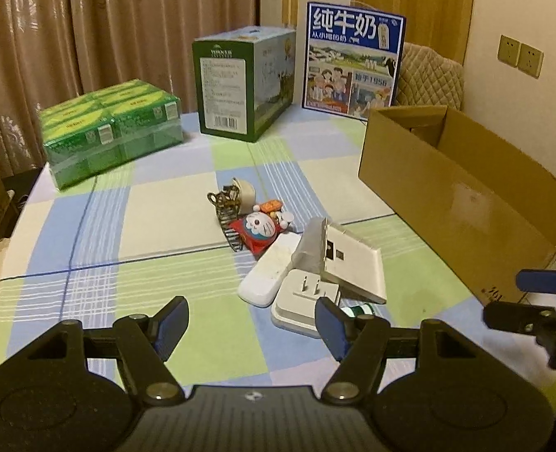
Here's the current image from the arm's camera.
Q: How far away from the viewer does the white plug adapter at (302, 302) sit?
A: 295 mm
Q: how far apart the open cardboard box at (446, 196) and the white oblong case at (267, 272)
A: 241 mm
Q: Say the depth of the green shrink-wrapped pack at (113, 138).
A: 468 mm
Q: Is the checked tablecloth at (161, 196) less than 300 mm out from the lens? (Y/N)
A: N
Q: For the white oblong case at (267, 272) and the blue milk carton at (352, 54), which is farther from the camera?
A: the blue milk carton
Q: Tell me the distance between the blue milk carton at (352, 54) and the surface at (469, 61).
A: 573 mm
